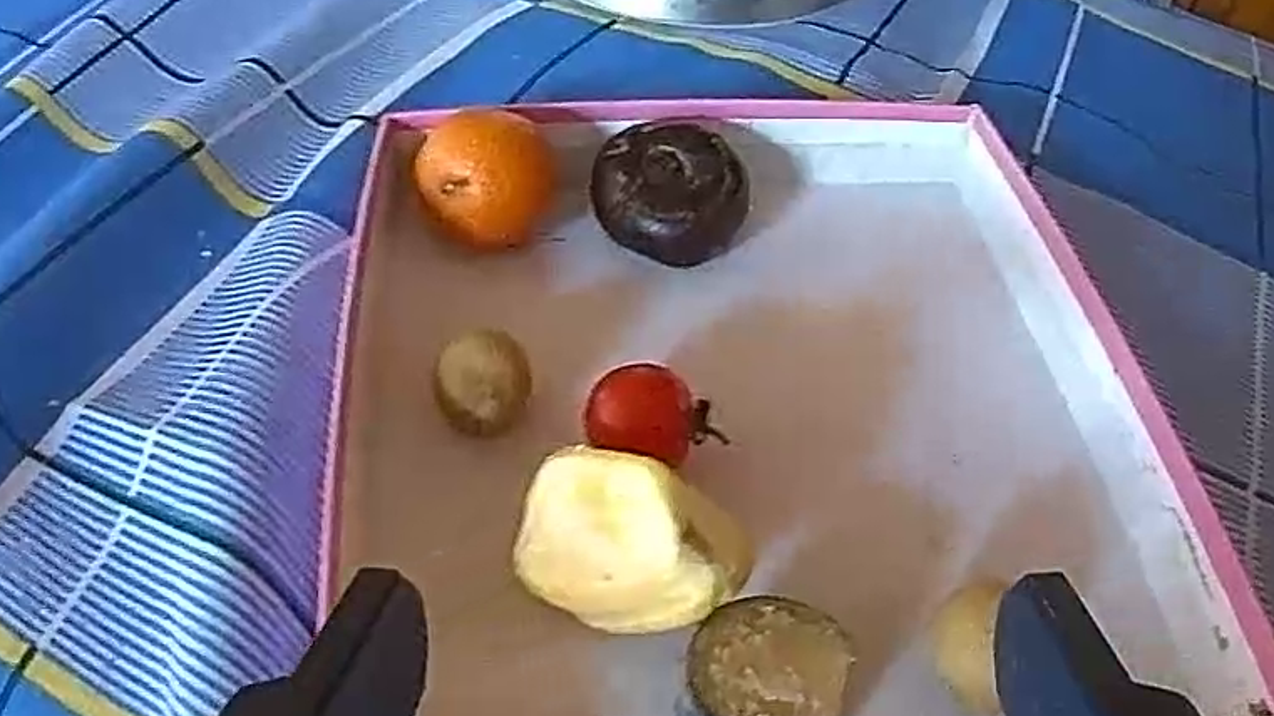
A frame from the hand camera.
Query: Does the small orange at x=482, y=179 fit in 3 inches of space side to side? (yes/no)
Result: yes
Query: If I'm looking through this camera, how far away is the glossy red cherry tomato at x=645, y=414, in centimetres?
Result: I'd estimate 22.8 centimetres.
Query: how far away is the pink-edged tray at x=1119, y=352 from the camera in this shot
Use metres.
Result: Maybe 0.246 metres.
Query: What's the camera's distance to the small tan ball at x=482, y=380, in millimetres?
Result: The small tan ball at x=482, y=380 sits about 232 millimetres away.
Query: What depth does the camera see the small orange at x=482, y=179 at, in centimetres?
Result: Roughly 27.0 centimetres from the viewpoint.
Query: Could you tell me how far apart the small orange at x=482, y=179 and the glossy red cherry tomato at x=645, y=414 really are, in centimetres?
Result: Best guess: 8.5 centimetres.
